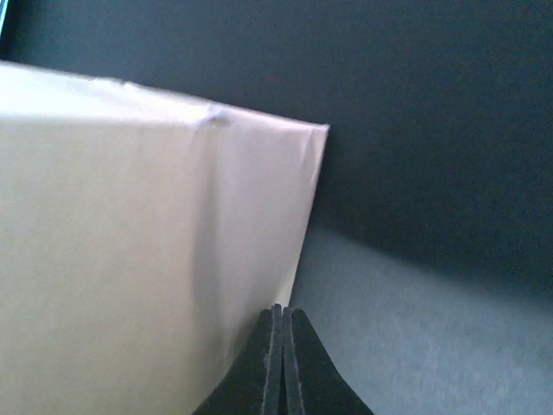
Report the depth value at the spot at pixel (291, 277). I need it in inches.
5.1 inches
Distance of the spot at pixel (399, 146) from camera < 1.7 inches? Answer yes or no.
no
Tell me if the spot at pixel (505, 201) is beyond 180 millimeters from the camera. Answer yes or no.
no
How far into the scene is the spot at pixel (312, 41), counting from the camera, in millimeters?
116 millimeters
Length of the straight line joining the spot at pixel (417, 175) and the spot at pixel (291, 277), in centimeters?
5.9 centimeters
